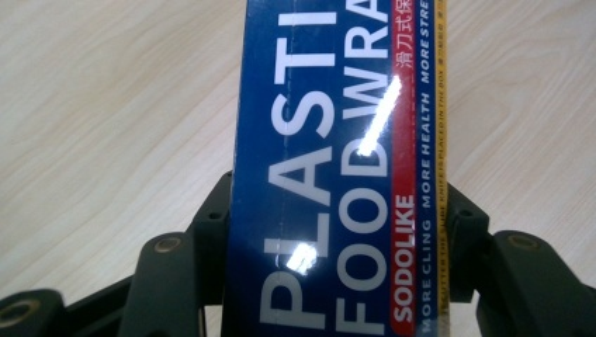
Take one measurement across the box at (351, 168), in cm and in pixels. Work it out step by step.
Actual size ≈ 4.8 cm
Edge pixels: (235, 168), (443, 168)
Apparent size = 443 - 235 = 208 px
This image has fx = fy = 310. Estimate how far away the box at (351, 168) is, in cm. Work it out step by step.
Depth = focal length * actual size / apparent size = 310 * 4.8 / 208 = 7.2 cm
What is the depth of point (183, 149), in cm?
18.0
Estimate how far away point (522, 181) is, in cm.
19.1
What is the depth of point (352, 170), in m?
0.069
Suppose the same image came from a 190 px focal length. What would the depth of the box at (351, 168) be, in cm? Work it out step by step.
Depth = focal length * actual size / apparent size = 190 * 4.8 / 208 = 4.4 cm
